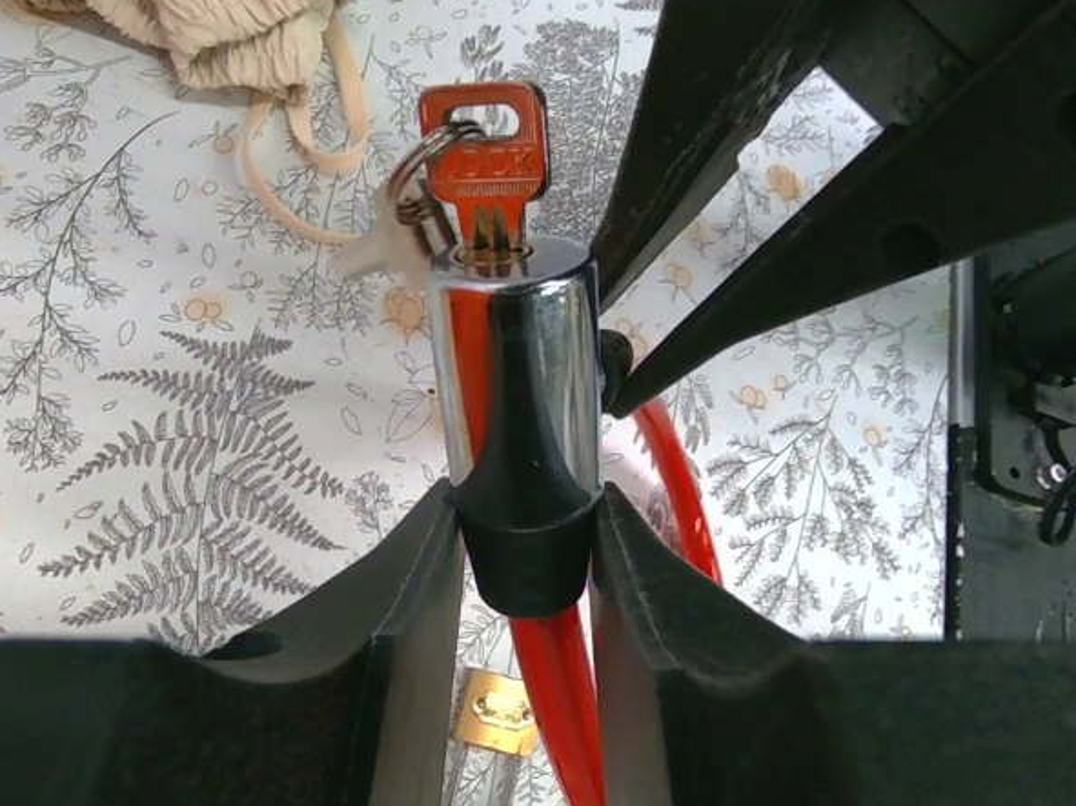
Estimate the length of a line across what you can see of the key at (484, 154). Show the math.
Actual span: about 2.3 cm
Endpoints: (484, 82), (484, 250)
Apparent span = 250 - 82 = 168 px
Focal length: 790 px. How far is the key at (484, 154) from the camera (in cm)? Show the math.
Depth = focal length * actual span / apparent span = 790 * 2.3 / 168 = 10.8 cm
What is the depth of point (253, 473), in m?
0.299
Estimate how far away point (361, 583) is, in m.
0.093
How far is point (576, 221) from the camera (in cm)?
37.6
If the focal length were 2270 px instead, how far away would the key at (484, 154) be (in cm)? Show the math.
Depth = focal length * actual span / apparent span = 2270 * 2.3 / 168 = 31.1 cm
